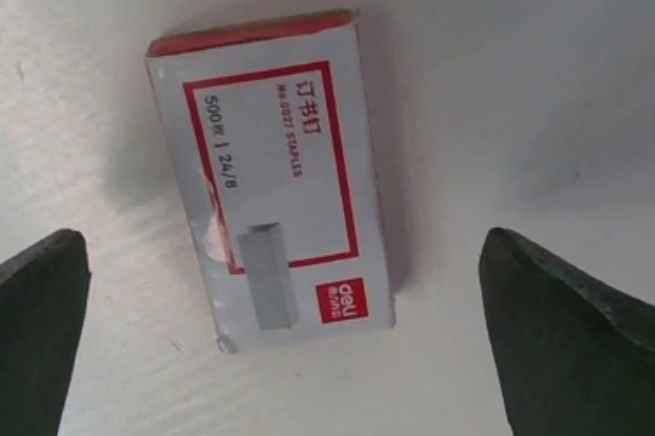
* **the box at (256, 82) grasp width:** 37 millimeters.
